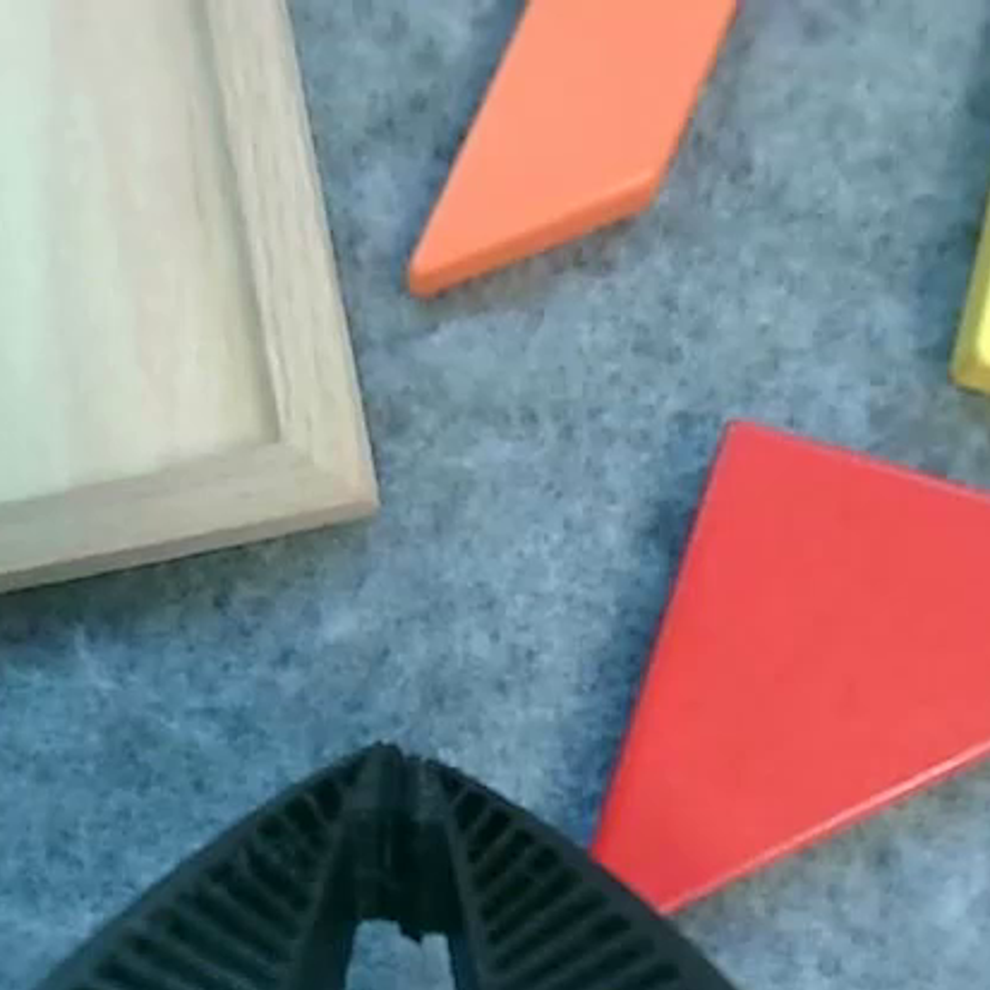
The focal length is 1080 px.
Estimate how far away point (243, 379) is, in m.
0.14
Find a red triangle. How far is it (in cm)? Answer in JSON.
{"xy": [876, 624], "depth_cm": 12.7}
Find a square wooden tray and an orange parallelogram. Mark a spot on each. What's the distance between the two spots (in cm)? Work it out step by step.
Square wooden tray: pixel (13, 329), depth ≈ 14.8 cm
Orange parallelogram: pixel (569, 149), depth ≈ 14.1 cm
Offset across the image ≈ 7.8 cm
Depth offset = 14.8 - 14.1 = 0.7 cm
Total distance = √(offset across the image² + depth offset²) = √(7.8² + 0.7²) = 7.8 cm
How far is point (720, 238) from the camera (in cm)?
14.6
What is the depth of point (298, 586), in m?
0.14
